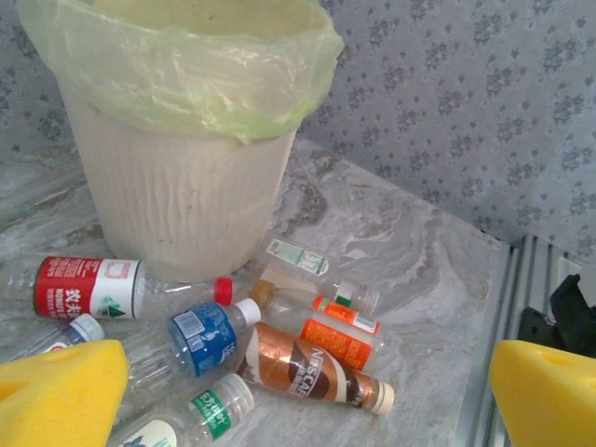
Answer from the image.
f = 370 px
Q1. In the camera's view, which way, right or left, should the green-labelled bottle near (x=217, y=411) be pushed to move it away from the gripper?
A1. left

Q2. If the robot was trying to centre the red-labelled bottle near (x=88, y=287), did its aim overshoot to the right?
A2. yes

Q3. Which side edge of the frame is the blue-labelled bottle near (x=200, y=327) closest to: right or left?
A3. left

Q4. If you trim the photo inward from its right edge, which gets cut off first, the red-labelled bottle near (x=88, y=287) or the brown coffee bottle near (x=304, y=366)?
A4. the brown coffee bottle

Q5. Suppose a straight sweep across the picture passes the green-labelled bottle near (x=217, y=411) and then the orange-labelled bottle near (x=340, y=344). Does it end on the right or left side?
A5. right

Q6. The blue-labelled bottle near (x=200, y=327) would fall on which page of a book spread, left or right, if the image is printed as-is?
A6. left

